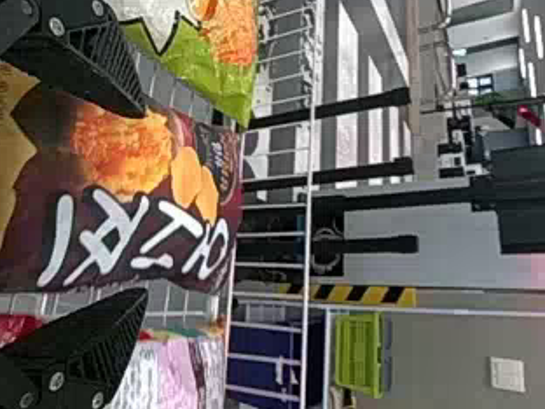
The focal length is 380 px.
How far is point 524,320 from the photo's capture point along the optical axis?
1586 millimetres

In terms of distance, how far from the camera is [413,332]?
1806 millimetres

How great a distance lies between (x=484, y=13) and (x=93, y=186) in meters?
10.93

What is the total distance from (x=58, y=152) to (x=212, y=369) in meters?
0.19

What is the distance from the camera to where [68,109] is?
0.18 meters

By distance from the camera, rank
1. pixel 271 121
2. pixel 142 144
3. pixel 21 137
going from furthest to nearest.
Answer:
pixel 271 121 > pixel 142 144 > pixel 21 137

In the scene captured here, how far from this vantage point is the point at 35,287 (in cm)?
18.6

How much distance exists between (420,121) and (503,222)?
6262mm

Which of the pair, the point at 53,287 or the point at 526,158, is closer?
the point at 53,287

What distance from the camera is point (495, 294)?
5.600 feet

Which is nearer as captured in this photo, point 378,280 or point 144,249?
point 144,249

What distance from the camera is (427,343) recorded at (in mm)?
1765

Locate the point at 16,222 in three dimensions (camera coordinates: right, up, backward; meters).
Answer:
(-0.108, -0.008, -0.165)

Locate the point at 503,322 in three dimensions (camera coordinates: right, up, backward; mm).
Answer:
(1029, -525, -1625)

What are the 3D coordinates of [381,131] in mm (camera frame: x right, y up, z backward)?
(1375, 910, -4685)

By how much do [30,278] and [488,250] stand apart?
192.4 cm

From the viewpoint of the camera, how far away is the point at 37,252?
0.572 feet

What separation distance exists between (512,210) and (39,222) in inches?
49.24

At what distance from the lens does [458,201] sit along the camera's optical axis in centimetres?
113.5

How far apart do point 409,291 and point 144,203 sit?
188.8 cm

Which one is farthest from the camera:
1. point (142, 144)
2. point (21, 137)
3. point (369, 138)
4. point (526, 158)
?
point (369, 138)

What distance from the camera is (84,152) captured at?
188mm

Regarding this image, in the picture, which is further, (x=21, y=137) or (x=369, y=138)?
(x=369, y=138)
